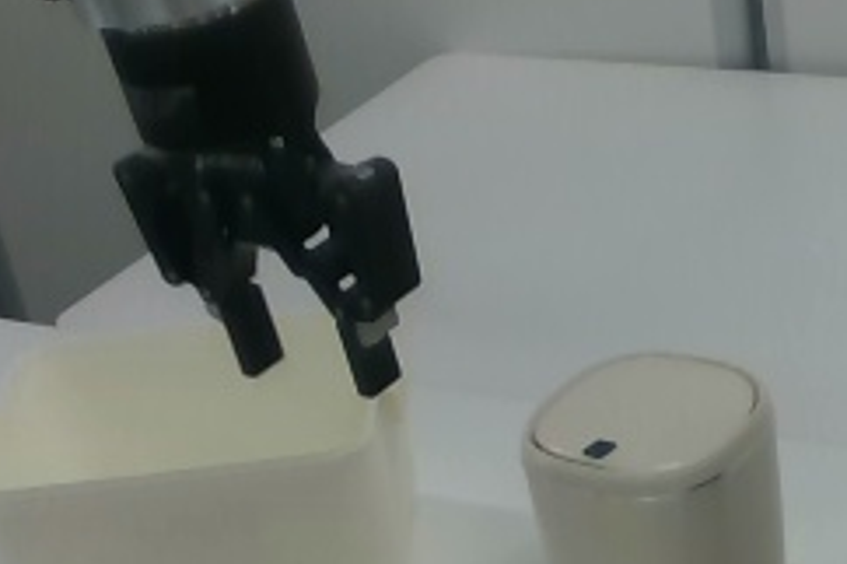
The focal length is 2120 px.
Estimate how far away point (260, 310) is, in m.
0.94
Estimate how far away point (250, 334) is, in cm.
93.3
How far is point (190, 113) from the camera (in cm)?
82.0
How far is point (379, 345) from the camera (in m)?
0.89
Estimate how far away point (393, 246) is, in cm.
86.2
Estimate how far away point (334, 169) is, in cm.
84.1
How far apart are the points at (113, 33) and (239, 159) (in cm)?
6.8
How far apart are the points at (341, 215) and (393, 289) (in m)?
0.04
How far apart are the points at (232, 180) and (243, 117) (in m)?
0.05
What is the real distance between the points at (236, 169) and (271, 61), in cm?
5.5
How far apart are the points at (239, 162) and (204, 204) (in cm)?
2.7
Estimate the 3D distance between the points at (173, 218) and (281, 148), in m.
0.10
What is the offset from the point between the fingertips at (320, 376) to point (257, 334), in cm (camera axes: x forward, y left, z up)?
1.1, 3.0, 1.9
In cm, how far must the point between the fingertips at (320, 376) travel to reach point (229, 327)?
4.5
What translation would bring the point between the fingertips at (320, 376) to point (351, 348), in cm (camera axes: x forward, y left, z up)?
-4.1, -2.0, 0.9
